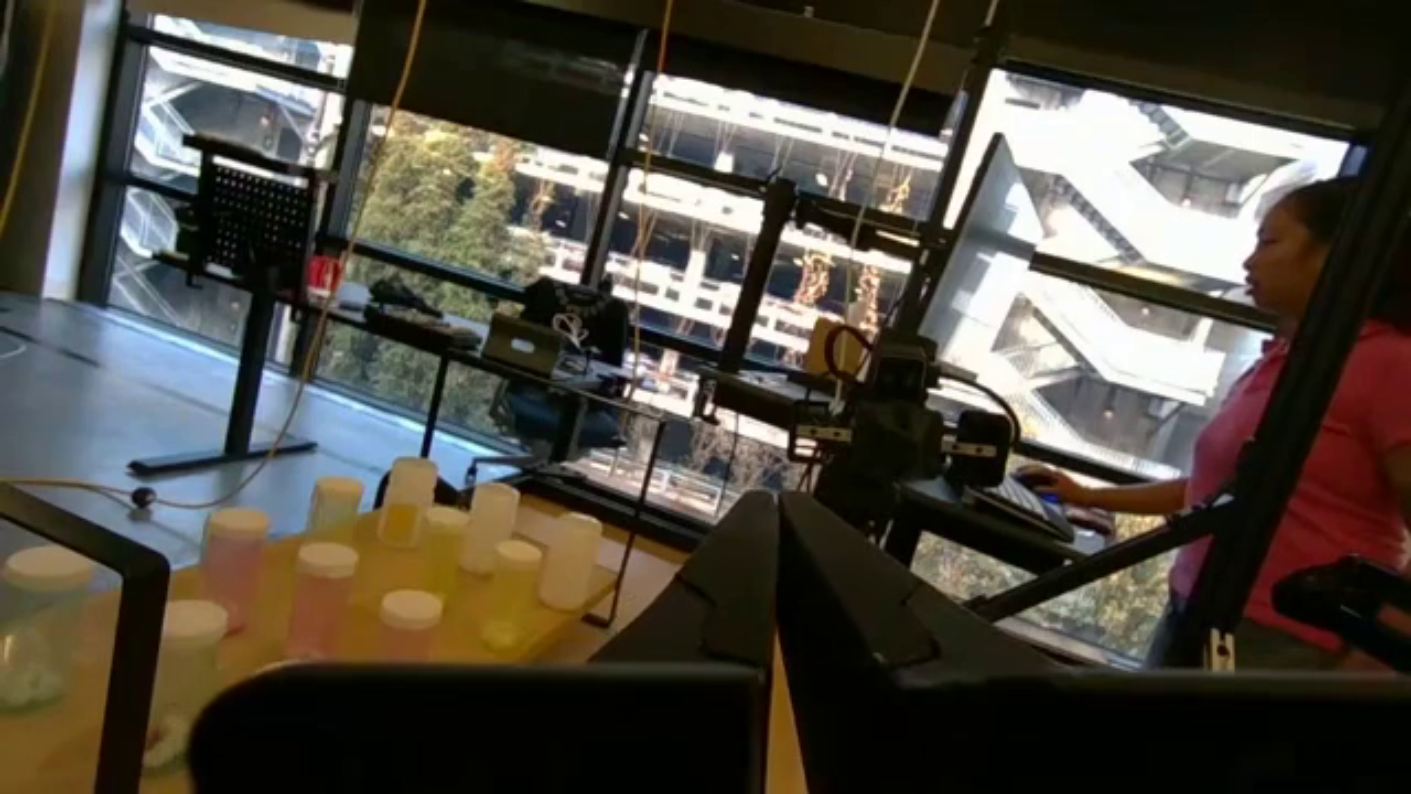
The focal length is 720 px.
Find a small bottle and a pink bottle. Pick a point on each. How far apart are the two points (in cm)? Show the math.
Small bottle: pixel (325, 570), depth ≈ 34.7 cm
Pink bottle: pixel (237, 526), depth ≈ 35.9 cm
Offset in the image plane ≈ 5.5 cm
Depth offset = 35.9 − 34.7 = 1.2 cm
Straight-line distance = √(offset in the image plane² + depth offset²) = √(5.5² + 1.2²) = 5.6 cm
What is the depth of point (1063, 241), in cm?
277.3
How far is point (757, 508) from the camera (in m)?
0.097
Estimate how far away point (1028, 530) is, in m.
1.150
